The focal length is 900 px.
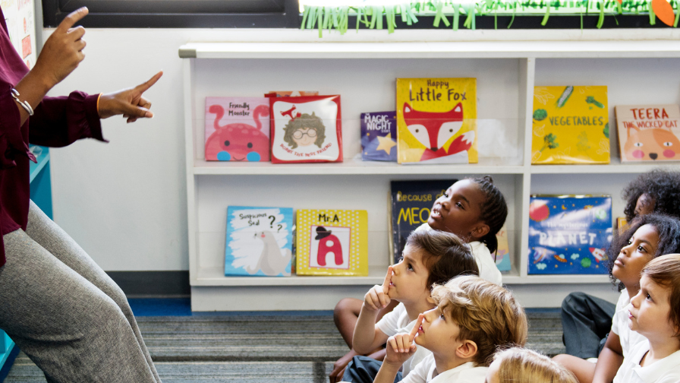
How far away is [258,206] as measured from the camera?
130 inches

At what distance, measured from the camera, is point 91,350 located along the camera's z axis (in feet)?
6.11

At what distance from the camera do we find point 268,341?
3.00 meters

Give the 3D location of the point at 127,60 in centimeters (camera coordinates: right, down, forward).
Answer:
(-75, -47, 322)

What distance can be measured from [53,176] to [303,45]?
1.04 metres

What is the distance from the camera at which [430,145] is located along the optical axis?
10.4 feet

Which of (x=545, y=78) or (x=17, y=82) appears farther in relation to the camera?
(x=545, y=78)

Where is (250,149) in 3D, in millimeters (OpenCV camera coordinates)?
(-312, -148, 3179)

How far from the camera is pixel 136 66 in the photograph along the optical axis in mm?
3227

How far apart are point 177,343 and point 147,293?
0.50 metres

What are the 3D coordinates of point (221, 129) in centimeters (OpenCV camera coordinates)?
(-42, -22, 319)

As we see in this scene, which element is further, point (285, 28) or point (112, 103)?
point (285, 28)

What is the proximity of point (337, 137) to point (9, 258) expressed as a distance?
155cm

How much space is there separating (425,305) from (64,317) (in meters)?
0.80

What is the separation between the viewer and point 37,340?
186 cm

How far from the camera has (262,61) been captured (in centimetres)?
321

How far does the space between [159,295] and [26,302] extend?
1.62 m

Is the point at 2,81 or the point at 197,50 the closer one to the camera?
the point at 2,81

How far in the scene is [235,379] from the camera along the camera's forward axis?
8.96 ft

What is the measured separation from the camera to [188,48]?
2.96 metres

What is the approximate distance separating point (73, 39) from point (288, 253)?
159 cm
